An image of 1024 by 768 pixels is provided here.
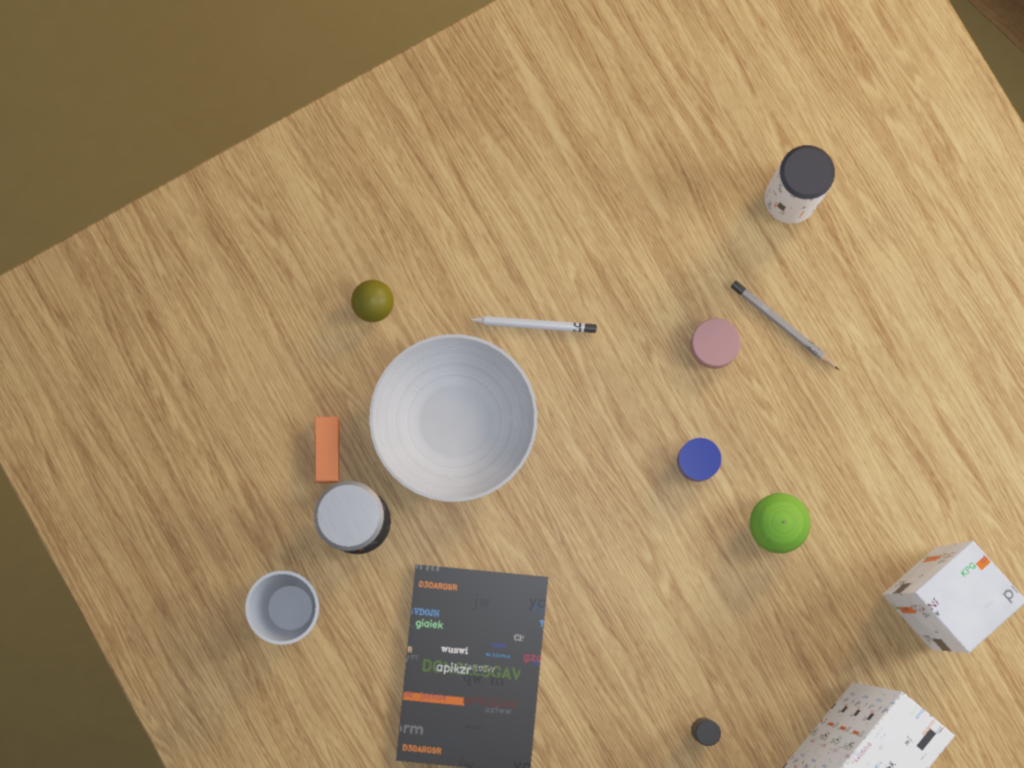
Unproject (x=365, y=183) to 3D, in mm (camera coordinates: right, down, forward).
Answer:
(-149, -204, 2170)

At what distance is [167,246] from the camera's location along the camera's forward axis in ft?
7.10

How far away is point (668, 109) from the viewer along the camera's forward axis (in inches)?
85.72

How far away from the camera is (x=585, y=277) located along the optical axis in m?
2.16

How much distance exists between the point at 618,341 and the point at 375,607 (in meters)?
0.36

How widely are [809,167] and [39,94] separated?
4.764 feet

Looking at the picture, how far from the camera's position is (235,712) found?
2.11 metres

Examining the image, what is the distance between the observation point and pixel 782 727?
210.9 centimetres

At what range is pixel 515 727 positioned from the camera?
2.10m

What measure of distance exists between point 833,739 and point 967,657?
0.22 meters

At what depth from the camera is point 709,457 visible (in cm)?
210.9

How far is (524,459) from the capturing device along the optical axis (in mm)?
2094

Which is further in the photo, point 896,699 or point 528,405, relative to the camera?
point 528,405

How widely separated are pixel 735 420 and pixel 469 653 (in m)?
0.35

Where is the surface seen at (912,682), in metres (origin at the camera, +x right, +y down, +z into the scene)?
(0.396, 0.295, 2.113)

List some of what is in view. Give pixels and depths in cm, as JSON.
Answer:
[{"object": "book", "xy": [472, 668], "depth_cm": 210.5}, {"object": "block", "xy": [327, 450], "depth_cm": 212.2}]

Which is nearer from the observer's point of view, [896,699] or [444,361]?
[896,699]
